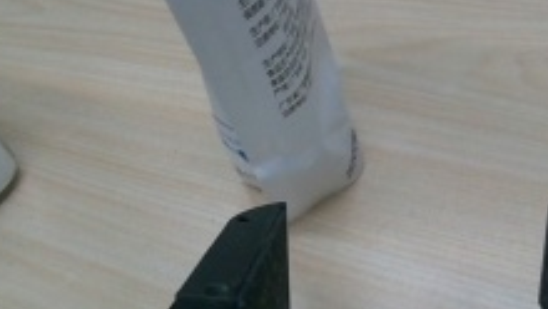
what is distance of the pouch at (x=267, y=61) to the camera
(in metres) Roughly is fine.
It's about 0.13m away.

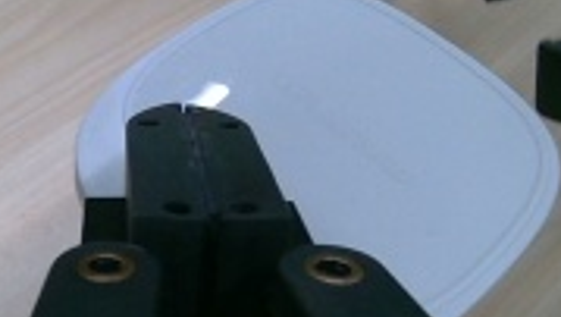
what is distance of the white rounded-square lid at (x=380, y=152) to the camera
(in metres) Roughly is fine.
It's about 0.12m away.

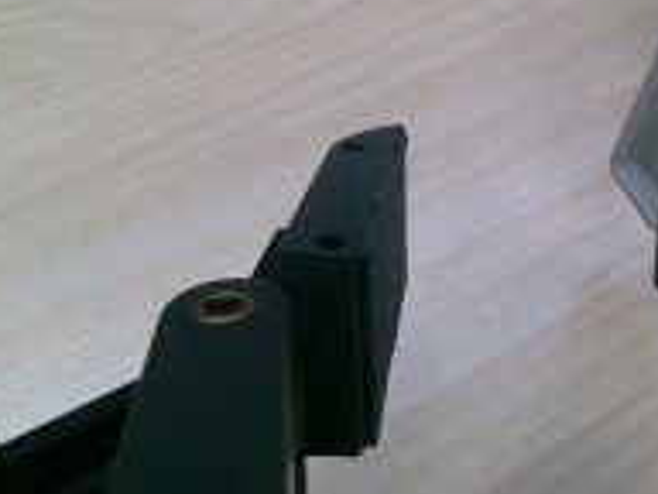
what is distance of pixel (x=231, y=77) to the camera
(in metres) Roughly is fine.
It's about 0.21m away.

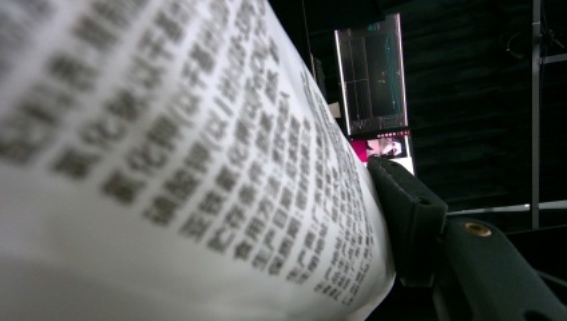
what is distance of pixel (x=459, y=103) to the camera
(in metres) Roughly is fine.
It's about 2.79m away.

